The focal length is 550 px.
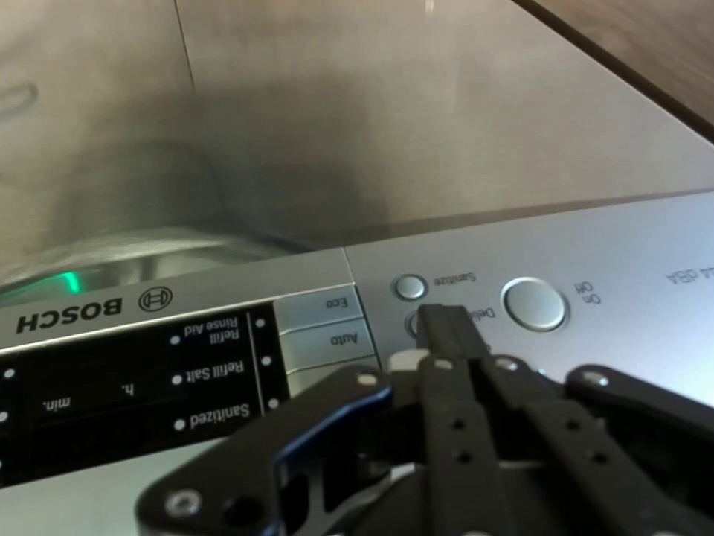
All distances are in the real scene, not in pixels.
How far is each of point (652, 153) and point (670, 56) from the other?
137 mm

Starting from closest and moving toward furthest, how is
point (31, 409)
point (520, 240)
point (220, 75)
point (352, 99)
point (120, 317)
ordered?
1. point (31, 409)
2. point (120, 317)
3. point (520, 240)
4. point (352, 99)
5. point (220, 75)

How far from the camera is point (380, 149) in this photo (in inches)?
11.21

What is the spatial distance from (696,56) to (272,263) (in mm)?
329

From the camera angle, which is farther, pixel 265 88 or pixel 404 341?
pixel 265 88

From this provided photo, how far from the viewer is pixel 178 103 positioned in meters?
0.335

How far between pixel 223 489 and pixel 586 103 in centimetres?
29.9

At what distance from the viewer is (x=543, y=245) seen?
0.697 ft

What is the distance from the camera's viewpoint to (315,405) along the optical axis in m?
0.110

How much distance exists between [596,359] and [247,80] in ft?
0.903

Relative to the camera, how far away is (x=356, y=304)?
0.622 ft

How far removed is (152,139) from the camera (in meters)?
0.304

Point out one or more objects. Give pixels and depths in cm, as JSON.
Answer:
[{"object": "oven", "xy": [285, 134], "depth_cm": 30.2}, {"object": "smaller Sanitize button", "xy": [410, 286], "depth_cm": 19.6}, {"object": "dark display", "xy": [100, 403], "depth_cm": 16.6}]

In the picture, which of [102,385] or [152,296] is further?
[152,296]

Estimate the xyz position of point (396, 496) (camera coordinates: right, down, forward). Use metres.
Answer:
(0.006, 0.037, 0.089)

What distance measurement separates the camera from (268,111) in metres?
0.321

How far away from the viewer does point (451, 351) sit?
0.443 feet

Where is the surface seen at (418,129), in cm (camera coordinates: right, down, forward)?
(3.3, -7.6, 29.8)
